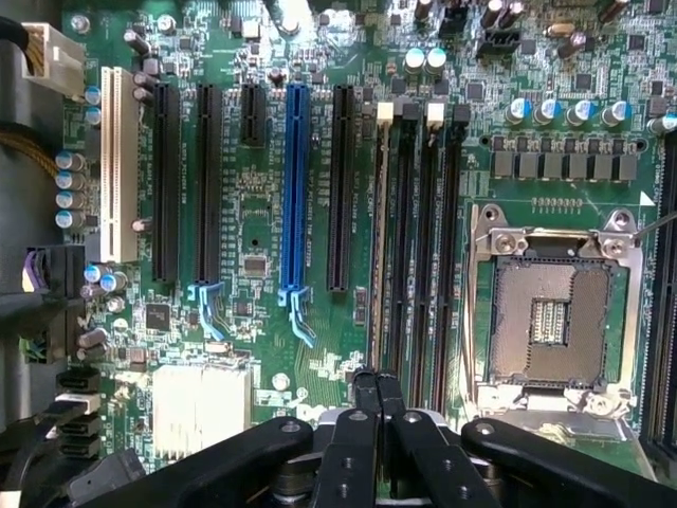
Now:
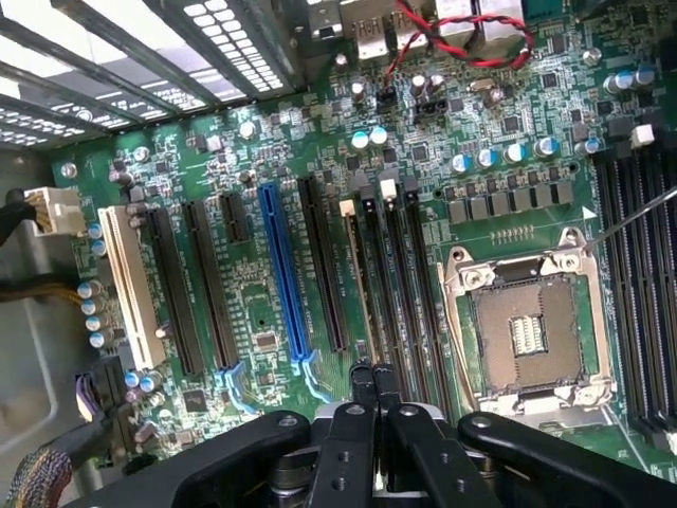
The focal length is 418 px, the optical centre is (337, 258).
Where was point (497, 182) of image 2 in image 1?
[553, 143]
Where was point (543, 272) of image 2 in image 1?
[582, 254]
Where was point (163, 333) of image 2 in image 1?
[141, 227]
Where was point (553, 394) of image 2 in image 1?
[563, 395]
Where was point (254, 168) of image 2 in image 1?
[288, 68]
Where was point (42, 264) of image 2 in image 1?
[23, 118]
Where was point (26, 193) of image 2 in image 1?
[24, 24]
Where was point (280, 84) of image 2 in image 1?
out of view
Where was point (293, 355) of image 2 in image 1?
[282, 284]
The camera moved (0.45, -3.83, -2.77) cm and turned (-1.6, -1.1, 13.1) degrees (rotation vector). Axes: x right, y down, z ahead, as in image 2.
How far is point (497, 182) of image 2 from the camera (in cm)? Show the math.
Same point in image 1: (553, 143)
Lens distortion: small
Without the rotation = (553, 143) rotated by (1.6, 1.1, -13.1) degrees = (532, 81)
Shift in y = 81 − 182 = -101 px
Pixels from centre = 81 − 258 = -177 px
Depth = (focal length × move down − pixels from centre × move ahead) / shift = (418 × (-3.83) − (-177) × (-2.77)) / (-101) = (-1600.94 − 490.29) / (-101) = -2091.23 / (-101) = 20.7 cm
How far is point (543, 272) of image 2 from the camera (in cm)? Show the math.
Same point in image 1: (582, 254)
Lens distortion: small
Without the rotation = (582, 254) rotated by (1.6, 1.1, -13.1) degrees = (585, 185)
Shift in y = 185 − 272 = -87 px
Pixels from centre = 185 − 258 = -73 px
Depth = (focal length × move down − pixels from centre × move ahead) / shift = (418 × (-3.83) − (-73) × (-2.77)) / (-87) = (-1600.94 − 202.21) / (-87) = -1803.15 / (-87) = 20.7 cm
